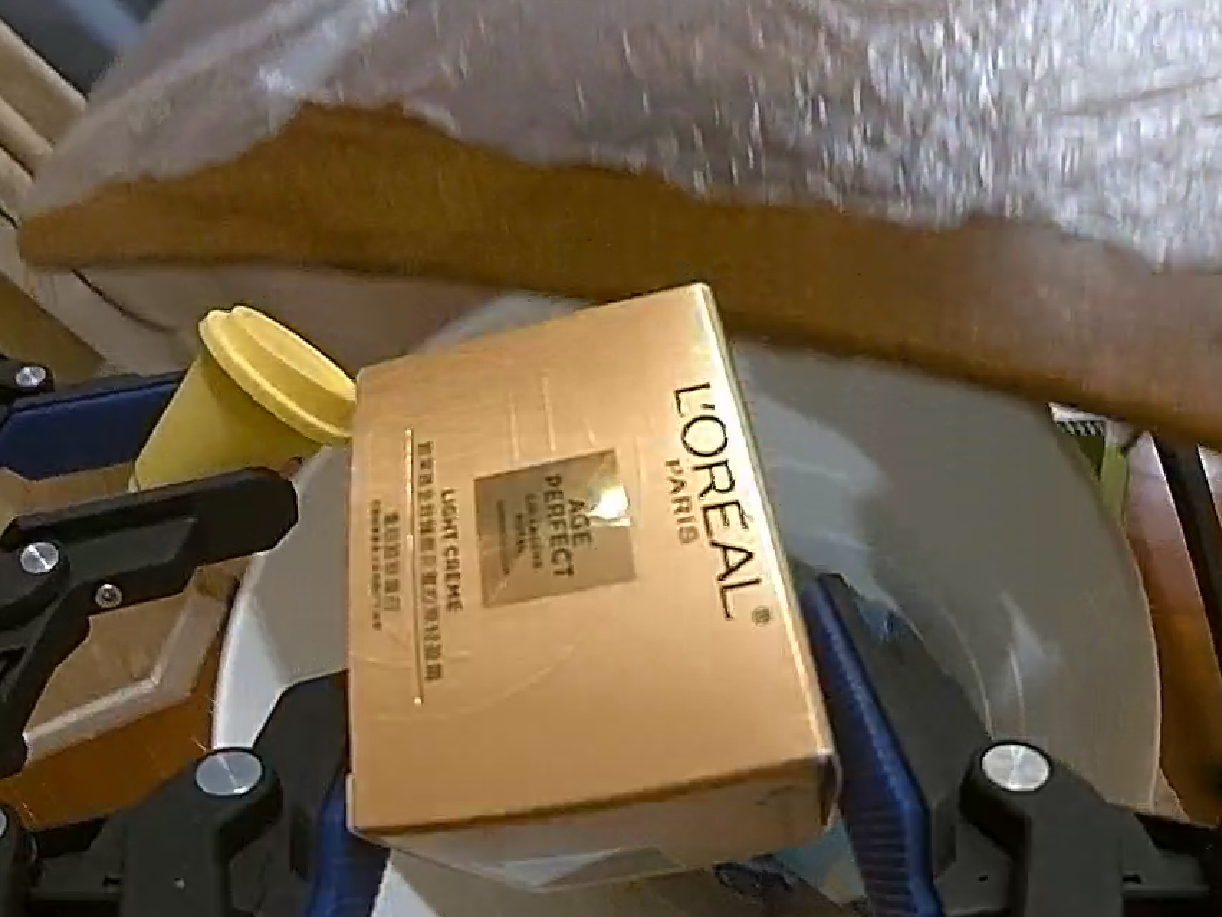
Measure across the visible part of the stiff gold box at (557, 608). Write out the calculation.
True size ≈ 4.4 cm
Opposite edges: (349, 658), (783, 554)
Apparent size = √((783 - 349)² + (658 - 554)²) = 446 px
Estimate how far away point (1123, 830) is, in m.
0.066
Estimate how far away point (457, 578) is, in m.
0.086
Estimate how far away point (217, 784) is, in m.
0.072
